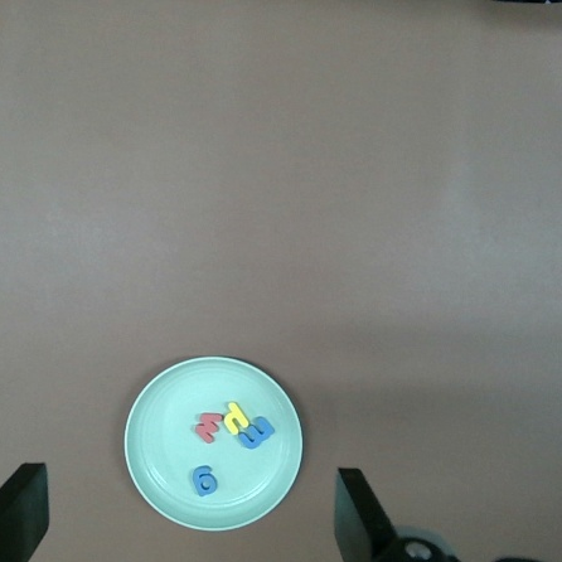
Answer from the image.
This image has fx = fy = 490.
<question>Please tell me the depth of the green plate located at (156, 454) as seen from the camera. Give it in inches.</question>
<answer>22.4 in</answer>
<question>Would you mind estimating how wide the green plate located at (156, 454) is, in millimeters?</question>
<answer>200 mm</answer>
